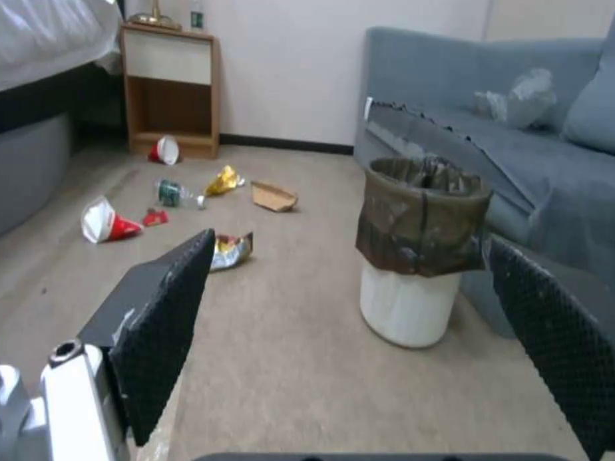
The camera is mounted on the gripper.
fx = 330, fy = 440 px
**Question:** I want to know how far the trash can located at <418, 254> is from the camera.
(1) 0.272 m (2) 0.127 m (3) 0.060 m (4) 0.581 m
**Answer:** (4)

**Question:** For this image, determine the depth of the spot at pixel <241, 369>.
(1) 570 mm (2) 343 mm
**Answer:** (1)

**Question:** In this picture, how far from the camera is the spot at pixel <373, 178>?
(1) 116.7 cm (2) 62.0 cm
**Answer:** (2)

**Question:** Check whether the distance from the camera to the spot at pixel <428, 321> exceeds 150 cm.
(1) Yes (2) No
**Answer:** (2)

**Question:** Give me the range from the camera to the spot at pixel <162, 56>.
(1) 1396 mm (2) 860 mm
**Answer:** (1)

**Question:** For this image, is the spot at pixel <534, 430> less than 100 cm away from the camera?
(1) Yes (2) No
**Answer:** (1)

